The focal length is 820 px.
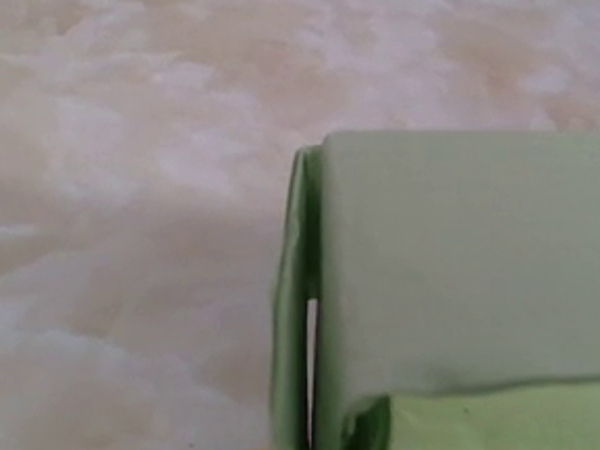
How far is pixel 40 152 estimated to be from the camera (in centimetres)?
24.1

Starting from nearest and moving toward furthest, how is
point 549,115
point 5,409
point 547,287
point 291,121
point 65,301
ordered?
point 547,287, point 5,409, point 65,301, point 291,121, point 549,115

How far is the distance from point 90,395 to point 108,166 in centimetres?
7.6

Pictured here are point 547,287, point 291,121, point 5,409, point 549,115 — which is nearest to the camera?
point 547,287

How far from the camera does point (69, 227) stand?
0.222 m

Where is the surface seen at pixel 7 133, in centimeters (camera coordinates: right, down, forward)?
(-8.7, -2.7, 24.4)

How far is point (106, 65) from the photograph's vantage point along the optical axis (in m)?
0.272

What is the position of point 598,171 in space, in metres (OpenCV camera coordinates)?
(0.024, -0.004, 0.066)

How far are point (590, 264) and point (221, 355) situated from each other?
0.151 metres

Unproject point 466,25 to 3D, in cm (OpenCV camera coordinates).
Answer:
(6.6, -7.9, 32.1)

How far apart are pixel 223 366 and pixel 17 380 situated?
4.7cm

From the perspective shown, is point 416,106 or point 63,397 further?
point 416,106

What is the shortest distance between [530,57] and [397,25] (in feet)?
0.173

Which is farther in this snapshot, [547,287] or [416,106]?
[416,106]

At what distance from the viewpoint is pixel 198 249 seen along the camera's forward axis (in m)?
0.224

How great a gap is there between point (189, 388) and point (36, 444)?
3.6 centimetres

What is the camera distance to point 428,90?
0.946 ft

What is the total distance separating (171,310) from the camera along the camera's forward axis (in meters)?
0.208

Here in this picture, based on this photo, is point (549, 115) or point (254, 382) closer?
point (254, 382)

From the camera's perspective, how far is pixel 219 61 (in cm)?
28.3

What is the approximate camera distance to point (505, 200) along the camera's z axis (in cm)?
6.4

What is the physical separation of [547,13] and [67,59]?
0.195 meters

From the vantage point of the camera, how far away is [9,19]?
0.926ft
